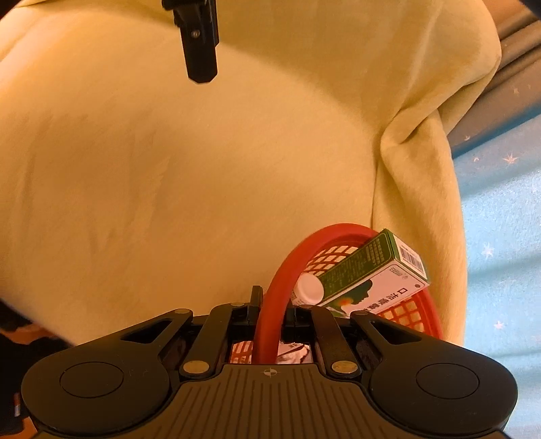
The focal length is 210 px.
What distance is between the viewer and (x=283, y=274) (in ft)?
0.348

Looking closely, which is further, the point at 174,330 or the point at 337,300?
the point at 337,300

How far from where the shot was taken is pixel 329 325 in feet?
0.252

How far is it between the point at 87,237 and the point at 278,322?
18.7 cm

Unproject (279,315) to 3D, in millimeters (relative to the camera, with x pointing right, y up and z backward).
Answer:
(7, -41, -90)

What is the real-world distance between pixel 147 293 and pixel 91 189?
0.390 ft

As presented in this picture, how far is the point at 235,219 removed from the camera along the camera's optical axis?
0.221 meters

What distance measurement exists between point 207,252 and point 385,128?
431mm

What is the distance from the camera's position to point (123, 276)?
158mm

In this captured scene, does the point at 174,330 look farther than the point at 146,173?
No

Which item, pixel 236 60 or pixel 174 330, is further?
pixel 236 60

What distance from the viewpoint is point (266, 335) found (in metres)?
0.083

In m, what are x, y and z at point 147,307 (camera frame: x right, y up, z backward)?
(-0.107, -0.075, -0.163)

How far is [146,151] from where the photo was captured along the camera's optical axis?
0.189 meters

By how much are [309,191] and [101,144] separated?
0.265 metres

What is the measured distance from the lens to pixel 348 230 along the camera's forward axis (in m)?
0.139

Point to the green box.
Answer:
(375, 270)

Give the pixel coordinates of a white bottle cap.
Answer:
(309, 287)

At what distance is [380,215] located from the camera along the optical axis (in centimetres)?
31.5
